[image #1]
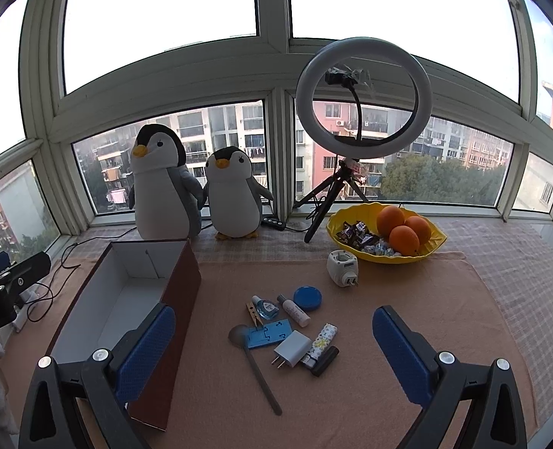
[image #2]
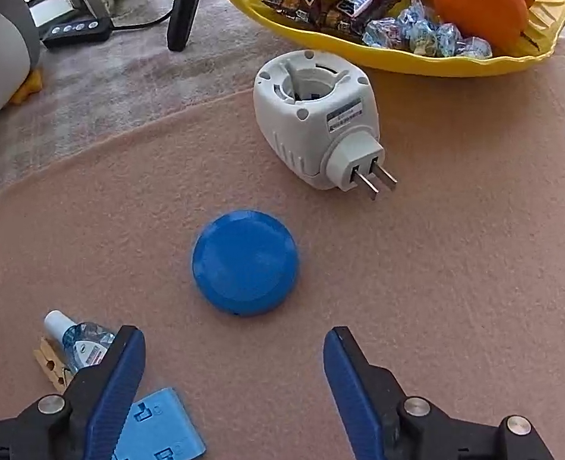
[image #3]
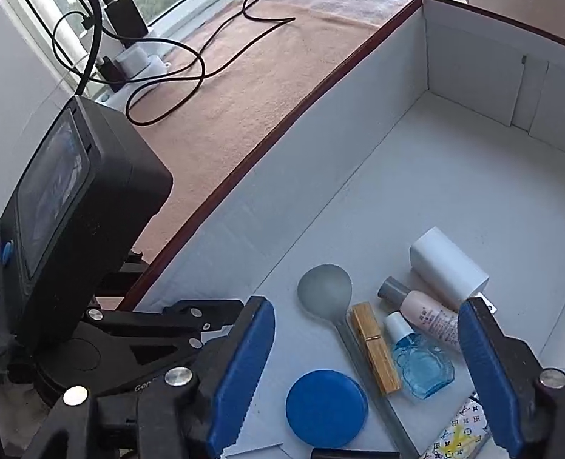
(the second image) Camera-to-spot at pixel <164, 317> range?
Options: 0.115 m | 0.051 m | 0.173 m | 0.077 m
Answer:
0.173 m
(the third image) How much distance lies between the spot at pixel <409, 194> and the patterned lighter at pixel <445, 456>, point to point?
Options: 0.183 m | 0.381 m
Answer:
0.183 m
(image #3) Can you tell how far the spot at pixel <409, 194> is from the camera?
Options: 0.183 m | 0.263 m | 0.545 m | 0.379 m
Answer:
0.263 m
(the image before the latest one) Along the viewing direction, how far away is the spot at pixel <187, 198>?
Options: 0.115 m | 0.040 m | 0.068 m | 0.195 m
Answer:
0.195 m
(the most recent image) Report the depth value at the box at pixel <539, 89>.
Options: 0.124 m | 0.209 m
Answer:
0.209 m
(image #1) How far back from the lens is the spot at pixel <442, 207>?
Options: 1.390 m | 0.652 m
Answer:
0.652 m
